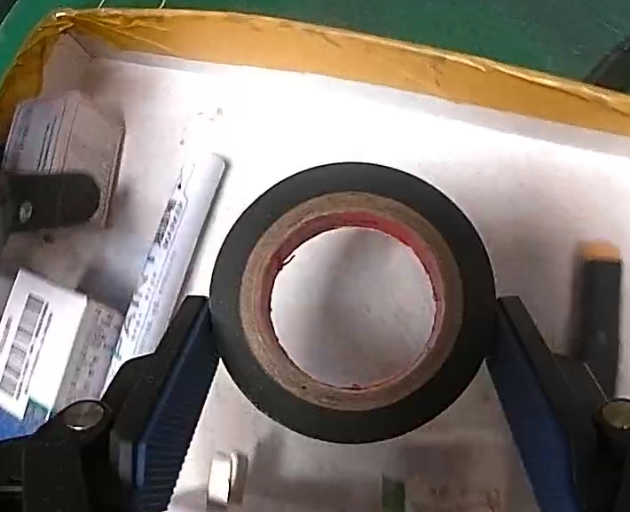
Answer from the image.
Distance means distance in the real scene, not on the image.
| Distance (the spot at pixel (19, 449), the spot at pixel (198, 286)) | 12 centimetres |
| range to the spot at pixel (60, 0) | 28 centimetres |
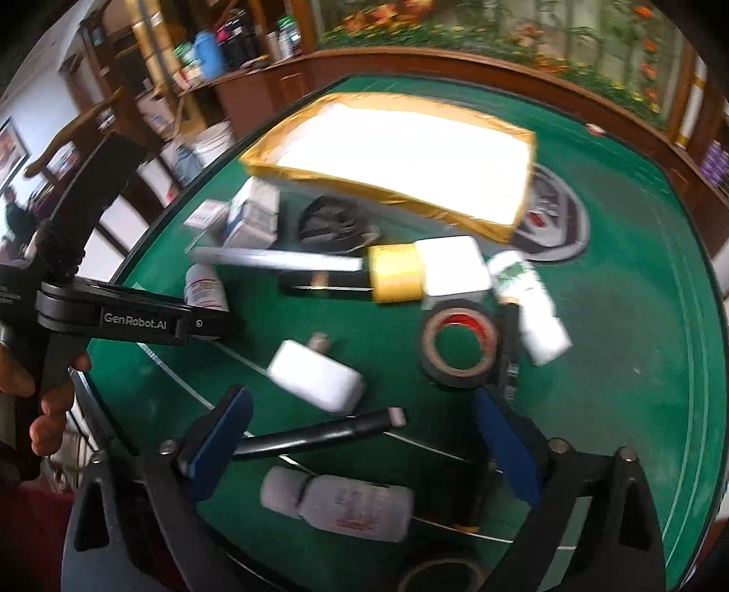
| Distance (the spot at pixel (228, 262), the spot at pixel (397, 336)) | 15 centimetres |
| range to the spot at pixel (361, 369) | 18 centimetres |
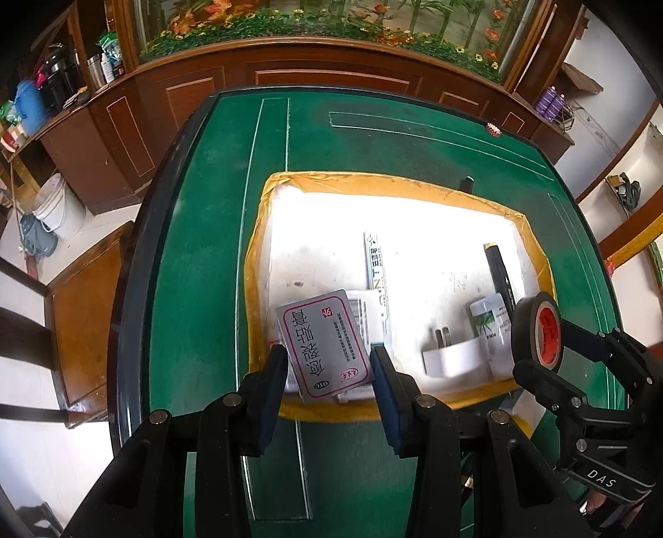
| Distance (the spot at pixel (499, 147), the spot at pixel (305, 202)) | 47 centimetres |
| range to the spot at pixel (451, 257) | 24 centimetres |
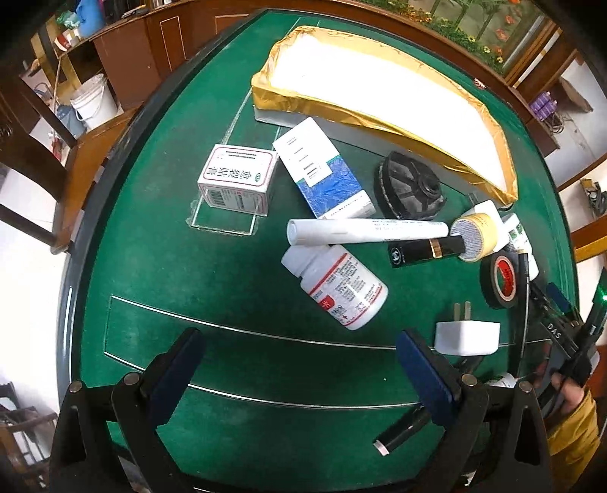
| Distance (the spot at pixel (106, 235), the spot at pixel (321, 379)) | 20 centimetres |
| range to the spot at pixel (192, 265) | 15 centimetres |
